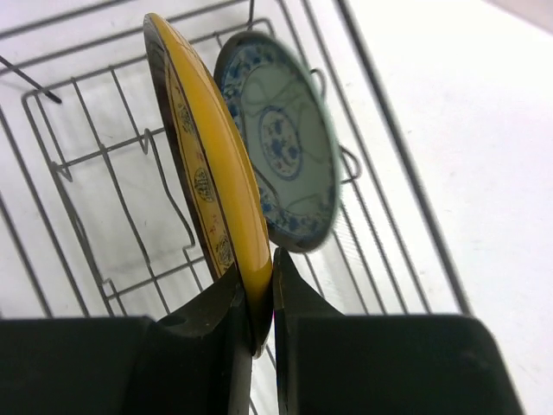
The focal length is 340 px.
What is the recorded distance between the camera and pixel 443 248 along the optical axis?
1.092 ft

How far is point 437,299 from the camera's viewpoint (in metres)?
0.329

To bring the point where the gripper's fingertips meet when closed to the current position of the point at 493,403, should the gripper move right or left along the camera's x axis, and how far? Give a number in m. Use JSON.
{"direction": "right", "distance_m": 0.024}

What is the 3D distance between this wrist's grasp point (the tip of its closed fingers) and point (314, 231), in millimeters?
72

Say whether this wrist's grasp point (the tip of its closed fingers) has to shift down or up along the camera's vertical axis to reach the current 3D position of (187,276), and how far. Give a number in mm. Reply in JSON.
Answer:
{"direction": "down", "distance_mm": 38}

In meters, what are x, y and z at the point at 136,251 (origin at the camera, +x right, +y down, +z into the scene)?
(-0.120, 0.035, 0.287)

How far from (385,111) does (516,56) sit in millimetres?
161

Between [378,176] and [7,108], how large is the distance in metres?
0.324

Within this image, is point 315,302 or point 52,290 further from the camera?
point 52,290

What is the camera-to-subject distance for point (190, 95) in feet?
0.343

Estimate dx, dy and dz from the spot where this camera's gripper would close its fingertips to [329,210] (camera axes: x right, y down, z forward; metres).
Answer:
(0.035, -0.019, 0.051)

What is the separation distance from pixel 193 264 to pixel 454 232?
25.1 centimetres

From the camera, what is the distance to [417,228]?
1.081 ft

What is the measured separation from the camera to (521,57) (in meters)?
0.354

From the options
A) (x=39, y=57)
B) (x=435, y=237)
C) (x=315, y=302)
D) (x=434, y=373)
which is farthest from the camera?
(x=435, y=237)

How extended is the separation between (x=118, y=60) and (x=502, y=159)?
0.378 m

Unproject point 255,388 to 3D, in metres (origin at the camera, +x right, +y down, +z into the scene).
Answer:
(-0.006, 0.047, 0.090)

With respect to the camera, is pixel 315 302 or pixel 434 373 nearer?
pixel 434 373

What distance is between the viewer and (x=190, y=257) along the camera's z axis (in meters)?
0.294

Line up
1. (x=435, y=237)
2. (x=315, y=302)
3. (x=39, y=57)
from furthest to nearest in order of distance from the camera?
(x=435, y=237)
(x=39, y=57)
(x=315, y=302)

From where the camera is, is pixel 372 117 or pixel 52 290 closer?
pixel 52 290

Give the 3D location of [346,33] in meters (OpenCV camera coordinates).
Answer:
(0.065, -0.168, 0.323)

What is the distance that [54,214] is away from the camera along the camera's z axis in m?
0.278

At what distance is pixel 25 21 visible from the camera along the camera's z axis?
27.7 cm

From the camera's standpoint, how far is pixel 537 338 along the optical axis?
347 mm

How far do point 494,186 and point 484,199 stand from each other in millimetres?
18

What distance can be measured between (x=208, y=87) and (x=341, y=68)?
0.815 feet
